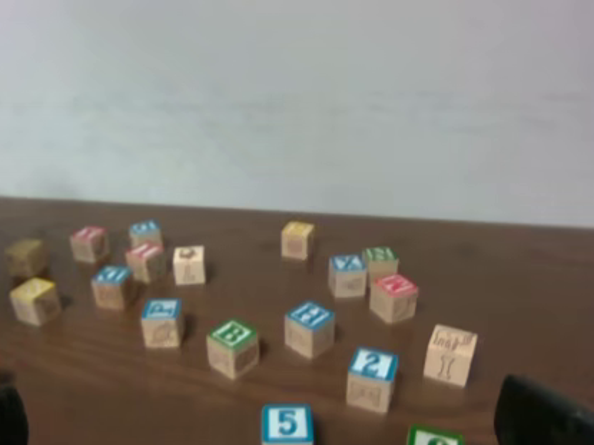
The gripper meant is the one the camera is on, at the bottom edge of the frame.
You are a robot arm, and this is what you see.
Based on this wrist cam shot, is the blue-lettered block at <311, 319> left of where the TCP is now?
no
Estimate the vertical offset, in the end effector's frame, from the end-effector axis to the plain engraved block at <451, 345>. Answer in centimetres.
down 12.8 cm
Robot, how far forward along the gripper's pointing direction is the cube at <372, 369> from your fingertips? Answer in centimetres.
about 18.5 cm
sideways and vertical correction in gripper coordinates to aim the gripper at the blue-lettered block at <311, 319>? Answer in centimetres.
right 4.5 cm / down 12.9 cm
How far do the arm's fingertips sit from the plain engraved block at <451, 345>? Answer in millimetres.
about 283 mm
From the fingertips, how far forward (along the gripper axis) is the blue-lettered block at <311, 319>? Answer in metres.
about 0.243 m
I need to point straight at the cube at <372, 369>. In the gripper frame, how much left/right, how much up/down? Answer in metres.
right 0.081 m / down 0.132 m
